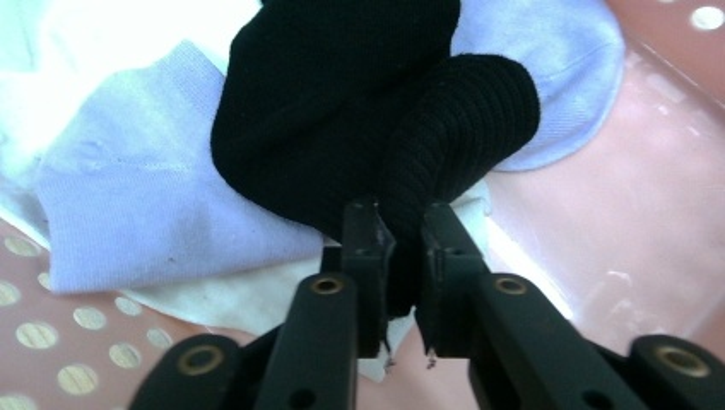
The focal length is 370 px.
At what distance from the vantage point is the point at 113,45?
0.474ft

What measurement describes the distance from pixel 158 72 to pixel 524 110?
0.128m

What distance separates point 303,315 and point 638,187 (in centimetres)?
13.3

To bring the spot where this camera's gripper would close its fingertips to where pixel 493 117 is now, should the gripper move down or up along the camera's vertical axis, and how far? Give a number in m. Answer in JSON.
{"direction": "up", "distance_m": 0.029}

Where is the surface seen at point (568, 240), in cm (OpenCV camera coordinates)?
(7.4, 1.3, 13.3)

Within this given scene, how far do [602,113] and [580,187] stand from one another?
0.027 meters

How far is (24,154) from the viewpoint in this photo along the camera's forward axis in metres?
0.131

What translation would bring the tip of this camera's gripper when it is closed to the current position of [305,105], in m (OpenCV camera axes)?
(-0.027, -0.039, 0.009)

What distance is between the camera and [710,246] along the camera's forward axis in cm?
13.0

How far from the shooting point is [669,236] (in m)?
0.131

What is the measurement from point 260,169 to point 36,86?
0.095m

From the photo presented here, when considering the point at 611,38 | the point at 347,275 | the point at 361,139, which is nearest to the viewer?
the point at 347,275

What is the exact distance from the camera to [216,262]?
12.5cm

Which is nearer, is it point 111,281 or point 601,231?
point 111,281

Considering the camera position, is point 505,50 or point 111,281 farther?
point 505,50

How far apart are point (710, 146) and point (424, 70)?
0.111 meters

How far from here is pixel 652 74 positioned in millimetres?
135

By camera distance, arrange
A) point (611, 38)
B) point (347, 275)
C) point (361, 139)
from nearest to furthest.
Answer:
point (347, 275) → point (361, 139) → point (611, 38)

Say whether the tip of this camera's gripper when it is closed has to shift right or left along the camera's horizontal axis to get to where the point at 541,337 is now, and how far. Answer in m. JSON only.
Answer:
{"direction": "right", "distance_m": 0.018}

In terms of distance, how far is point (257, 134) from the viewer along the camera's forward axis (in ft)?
0.397

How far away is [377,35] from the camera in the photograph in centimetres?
11.8

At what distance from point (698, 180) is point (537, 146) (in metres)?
0.059

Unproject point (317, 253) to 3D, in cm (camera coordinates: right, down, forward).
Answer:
(-1.6, 1.8, 13.3)

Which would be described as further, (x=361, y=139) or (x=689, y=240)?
(x=689, y=240)

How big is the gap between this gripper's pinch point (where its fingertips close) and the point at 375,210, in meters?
0.020

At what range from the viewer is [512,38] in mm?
136

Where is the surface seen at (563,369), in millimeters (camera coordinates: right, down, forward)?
(27, 22, 50)
